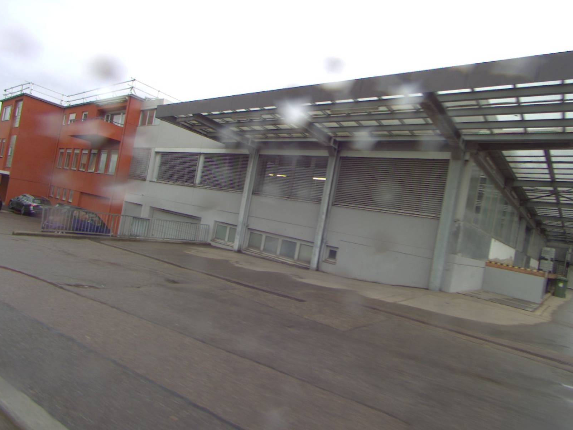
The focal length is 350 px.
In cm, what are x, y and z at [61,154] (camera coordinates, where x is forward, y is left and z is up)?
(3305, 2079, 537)

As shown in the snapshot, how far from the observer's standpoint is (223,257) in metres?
14.1

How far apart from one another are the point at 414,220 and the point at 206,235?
35.9 feet

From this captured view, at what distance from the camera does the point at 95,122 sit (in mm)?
28097

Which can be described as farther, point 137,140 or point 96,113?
point 96,113

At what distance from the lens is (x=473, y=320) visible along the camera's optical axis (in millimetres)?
7631

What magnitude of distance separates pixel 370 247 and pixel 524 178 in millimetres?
8001

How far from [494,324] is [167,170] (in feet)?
63.9

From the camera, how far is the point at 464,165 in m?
11.0

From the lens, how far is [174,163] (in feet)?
79.5

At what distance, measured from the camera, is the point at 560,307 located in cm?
1301

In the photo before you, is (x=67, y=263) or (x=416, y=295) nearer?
(x=67, y=263)

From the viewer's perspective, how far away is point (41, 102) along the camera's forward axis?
103ft

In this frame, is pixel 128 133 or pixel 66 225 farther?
pixel 128 133

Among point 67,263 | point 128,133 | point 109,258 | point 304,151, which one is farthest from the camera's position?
point 128,133

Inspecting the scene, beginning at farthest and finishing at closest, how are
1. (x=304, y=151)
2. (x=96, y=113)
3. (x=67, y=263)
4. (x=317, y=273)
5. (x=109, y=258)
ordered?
(x=96, y=113), (x=304, y=151), (x=317, y=273), (x=109, y=258), (x=67, y=263)

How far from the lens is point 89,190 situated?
2711 cm

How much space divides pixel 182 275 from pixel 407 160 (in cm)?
845

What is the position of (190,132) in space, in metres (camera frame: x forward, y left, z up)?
(16.92, 4.56, 3.78)

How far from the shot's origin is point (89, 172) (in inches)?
1098

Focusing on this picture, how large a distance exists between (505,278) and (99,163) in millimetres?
26974

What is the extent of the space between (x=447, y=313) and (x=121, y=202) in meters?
22.9

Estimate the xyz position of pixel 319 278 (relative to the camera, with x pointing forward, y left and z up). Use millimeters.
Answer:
(11928, -1115, -2071)
